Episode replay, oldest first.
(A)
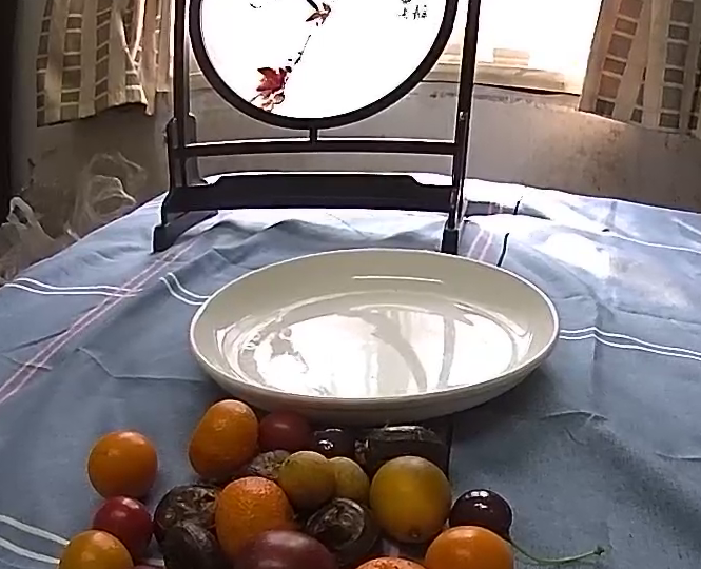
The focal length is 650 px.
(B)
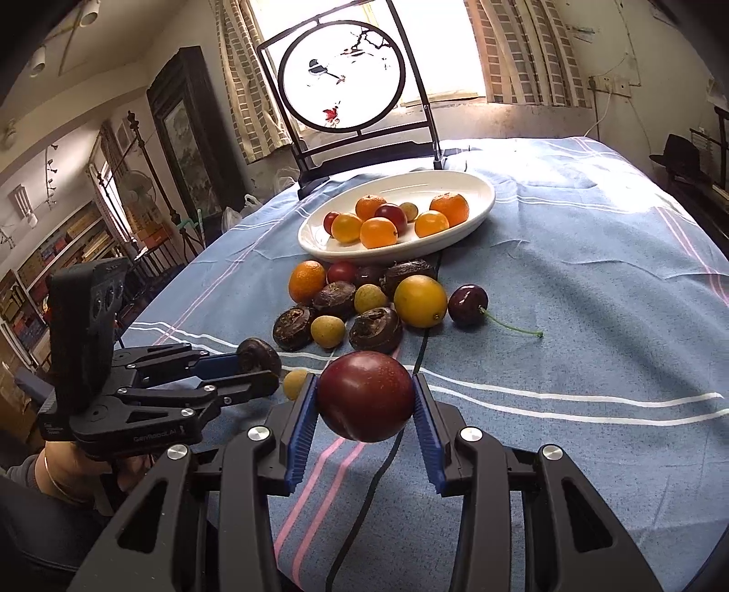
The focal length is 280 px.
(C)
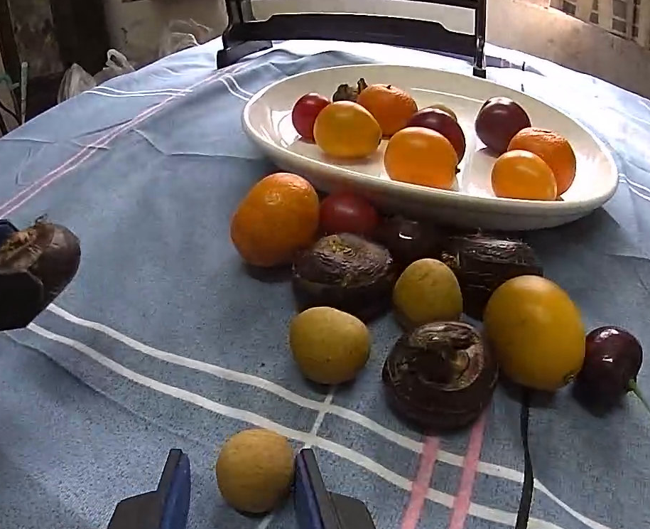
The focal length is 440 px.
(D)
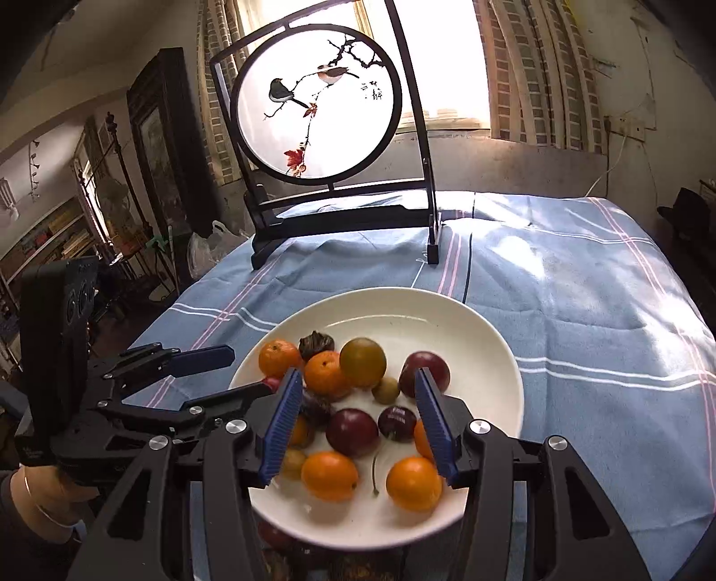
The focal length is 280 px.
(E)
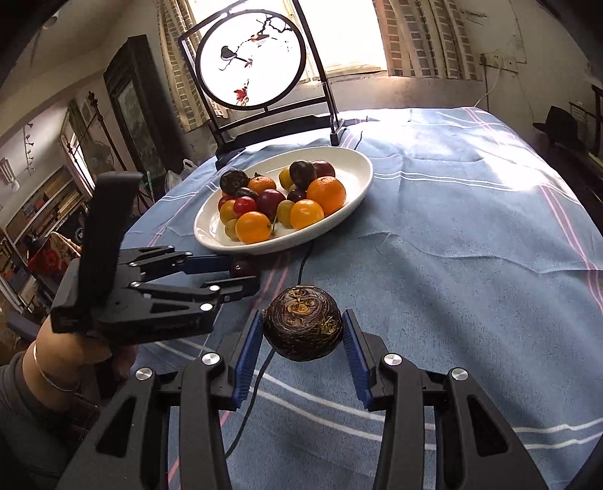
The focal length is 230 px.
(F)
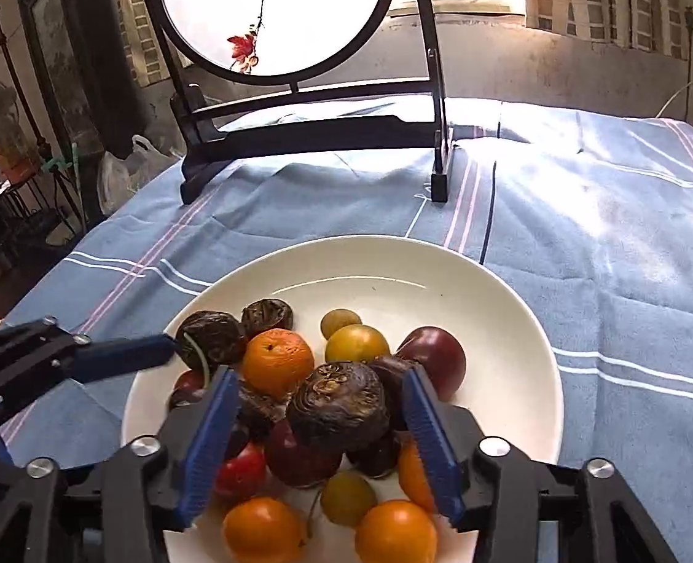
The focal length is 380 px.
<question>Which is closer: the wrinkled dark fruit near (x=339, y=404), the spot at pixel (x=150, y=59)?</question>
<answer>the wrinkled dark fruit near (x=339, y=404)</answer>
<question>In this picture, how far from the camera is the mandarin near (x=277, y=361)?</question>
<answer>roughly 21 centimeters</answer>
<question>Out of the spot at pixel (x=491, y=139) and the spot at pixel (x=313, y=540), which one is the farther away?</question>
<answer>the spot at pixel (x=491, y=139)</answer>
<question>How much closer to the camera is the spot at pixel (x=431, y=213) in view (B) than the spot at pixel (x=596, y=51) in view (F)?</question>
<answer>44 centimeters</answer>
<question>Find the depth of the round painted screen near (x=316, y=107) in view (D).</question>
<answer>roughly 36 centimeters</answer>
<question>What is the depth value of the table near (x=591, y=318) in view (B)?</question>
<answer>roughly 15 centimeters</answer>
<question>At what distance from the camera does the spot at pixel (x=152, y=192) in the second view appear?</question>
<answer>roughly 173 centimeters</answer>
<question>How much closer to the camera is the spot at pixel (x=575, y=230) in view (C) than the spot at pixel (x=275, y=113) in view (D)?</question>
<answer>15 centimeters</answer>
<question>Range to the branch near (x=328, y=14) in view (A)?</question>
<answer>roughly 71 centimeters</answer>
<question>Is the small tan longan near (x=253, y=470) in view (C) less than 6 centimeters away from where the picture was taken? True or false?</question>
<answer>false</answer>
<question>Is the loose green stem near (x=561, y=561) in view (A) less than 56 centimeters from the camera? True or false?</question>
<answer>true</answer>
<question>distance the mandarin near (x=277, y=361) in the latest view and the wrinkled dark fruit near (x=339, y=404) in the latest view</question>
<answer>roughly 7 centimeters</answer>
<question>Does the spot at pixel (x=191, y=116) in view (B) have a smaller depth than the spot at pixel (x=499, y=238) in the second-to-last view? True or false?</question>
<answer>false</answer>
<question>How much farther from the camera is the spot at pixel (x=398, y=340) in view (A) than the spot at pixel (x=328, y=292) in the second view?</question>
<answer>23 centimeters</answer>
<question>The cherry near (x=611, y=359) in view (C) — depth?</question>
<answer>roughly 13 centimeters</answer>
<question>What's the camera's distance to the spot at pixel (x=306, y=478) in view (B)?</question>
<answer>roughly 13 centimeters</answer>
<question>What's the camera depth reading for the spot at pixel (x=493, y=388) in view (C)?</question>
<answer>roughly 13 centimeters</answer>
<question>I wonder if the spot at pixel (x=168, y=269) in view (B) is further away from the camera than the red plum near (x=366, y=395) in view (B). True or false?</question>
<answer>true</answer>
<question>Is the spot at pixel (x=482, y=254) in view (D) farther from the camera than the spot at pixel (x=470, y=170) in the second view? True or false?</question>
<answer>false</answer>
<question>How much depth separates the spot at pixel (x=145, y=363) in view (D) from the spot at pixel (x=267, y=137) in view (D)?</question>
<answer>roughly 26 centimeters</answer>
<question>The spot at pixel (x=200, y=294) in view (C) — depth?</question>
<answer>roughly 19 centimeters</answer>
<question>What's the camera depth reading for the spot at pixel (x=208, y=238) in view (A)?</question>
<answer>roughly 74 centimeters</answer>
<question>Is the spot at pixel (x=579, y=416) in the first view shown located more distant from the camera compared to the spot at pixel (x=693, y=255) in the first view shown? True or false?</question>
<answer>false</answer>
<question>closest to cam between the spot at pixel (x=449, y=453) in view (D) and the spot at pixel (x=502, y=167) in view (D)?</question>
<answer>the spot at pixel (x=449, y=453) in view (D)</answer>
